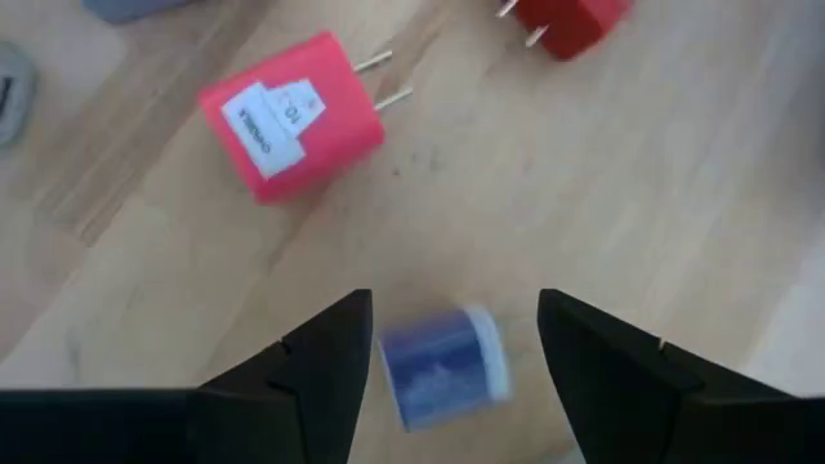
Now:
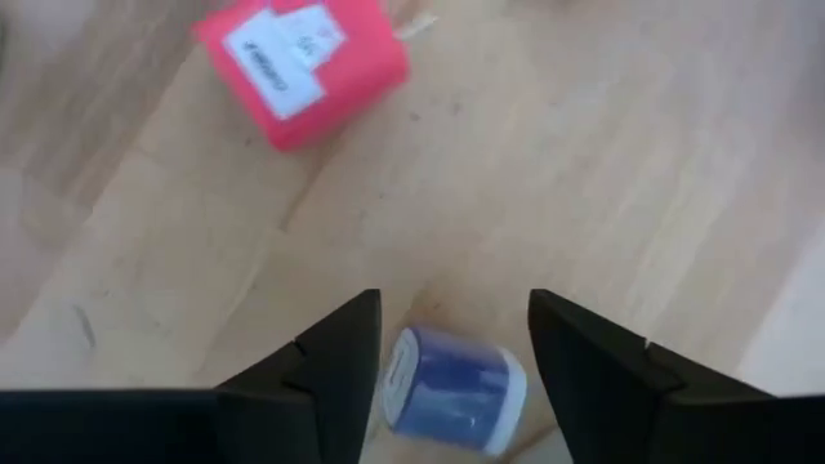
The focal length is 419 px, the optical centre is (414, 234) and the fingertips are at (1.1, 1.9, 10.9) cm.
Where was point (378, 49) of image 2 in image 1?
[356, 118]
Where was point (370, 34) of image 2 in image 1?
[350, 105]
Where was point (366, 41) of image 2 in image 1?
[346, 112]
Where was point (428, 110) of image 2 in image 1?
[409, 166]
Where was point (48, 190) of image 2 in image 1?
[55, 227]
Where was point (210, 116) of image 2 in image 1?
[206, 168]
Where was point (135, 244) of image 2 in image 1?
[131, 278]
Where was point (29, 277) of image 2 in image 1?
[29, 302]
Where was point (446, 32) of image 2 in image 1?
[425, 101]
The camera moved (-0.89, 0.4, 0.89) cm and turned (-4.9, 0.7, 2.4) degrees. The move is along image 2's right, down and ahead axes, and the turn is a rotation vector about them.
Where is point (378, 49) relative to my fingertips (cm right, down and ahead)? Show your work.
Same point in image 1: (356, 118)
Lens distortion: small
Without the rotation = (356, 118) rotated by (4.9, -0.7, -2.4) degrees = (343, 81)
Disparity in x = 343 - 378 = -35 px
Pixels from centre = 343 - 414 = -71 px
Depth = (focal length · move right - pixels from centre · move ahead) / disparity = (419 · (-0.89) - (-71) · 0.89) / (-35) = (-372.91 - (-63.19)) / (-35) = -309.72 / (-35) = 8.8 cm
Right of the camera = (x - centre x) · depth / focal length = (378 - 414) · 8.8 / 419 = -0.8 cm
Down from the camera = (y - centre y) · depth / focal length = (49 - 234) · 8.8 / 419 = -3.9 cm
From the fingertips = (right, down, depth) - fingertips = (-0.8, -3.9, 8.8) - (1.1, 1.9, 10.9) = (-1.9, -5.8, -2.1) cm
Between the fingers? no
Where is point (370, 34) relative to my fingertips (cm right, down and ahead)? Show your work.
Same point in image 1: (350, 105)
Lens distortion: small
Without the rotation = (350, 105) rotated by (4.9, -0.7, -2.4) degrees = (336, 67)
Disparity in x = 336 - 370 = -34 px
Pixels from centre = 336 - 414 = -78 px
Depth = (focal length · move right - pixels from centre · move ahead) / disparity = (419 · (-0.89) - (-78) · 0.89) / (-34) = (-372.91 - (-69.42)) / (-34) = -303.49 / (-34) = 8.9 cm
Right of the camera = (x - centre x) · depth / focal length = (370 - 414) · 8.9 / 419 = -0.9 cm
Down from the camera = (y - centre y) · depth / focal length = (34 - 234) · 8.9 / 419 = -4.2 cm
From the fingertips = (right, down, depth) - fingertips = (-0.9, -4.2, 8.9) - (1.1, 1.9, 10.9) = (-2.0, -6.1, -2.0) cm
Between the fingers? no
